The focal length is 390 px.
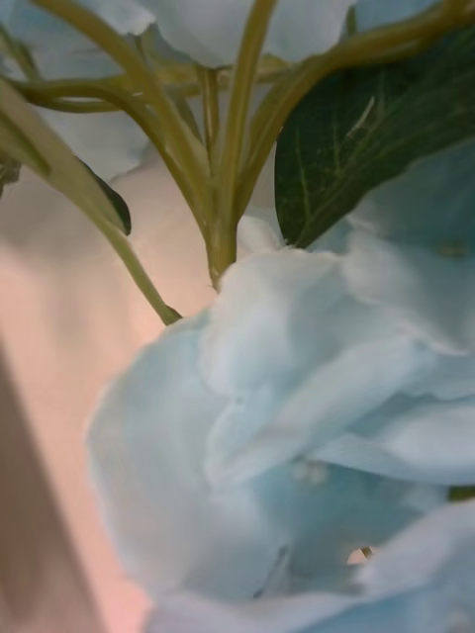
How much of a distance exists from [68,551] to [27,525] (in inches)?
0.72

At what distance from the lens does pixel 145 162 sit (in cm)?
11.2

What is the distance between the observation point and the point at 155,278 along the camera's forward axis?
0.121 metres

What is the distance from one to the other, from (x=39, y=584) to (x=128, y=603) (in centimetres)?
3.6

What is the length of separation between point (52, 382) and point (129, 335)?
0.032 metres

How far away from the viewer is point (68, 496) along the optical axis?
0.460 feet

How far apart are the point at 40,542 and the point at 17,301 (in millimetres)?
93

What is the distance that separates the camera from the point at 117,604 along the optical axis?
15.0cm

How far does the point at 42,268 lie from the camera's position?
0.402 ft

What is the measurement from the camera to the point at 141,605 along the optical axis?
149mm

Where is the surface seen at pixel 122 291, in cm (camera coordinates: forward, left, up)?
(12.2, 3.6, 0.8)

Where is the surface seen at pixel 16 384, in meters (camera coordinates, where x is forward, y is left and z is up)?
(0.132, 0.075, -0.023)

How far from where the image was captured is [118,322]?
125 mm

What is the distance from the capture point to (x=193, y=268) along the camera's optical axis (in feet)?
0.391

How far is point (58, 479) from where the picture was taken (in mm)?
139

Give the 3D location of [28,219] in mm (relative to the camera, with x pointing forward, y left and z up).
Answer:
(119, 64, 30)
